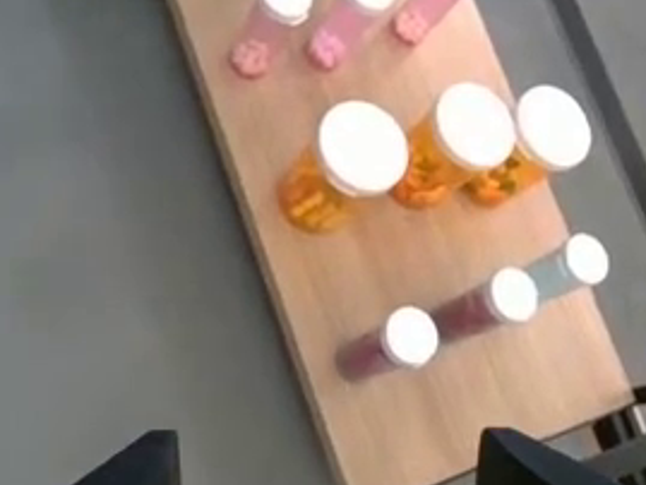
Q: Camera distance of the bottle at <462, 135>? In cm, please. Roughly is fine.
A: Roughly 37 cm.
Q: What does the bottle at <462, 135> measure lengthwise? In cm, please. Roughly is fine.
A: Roughly 7 cm.
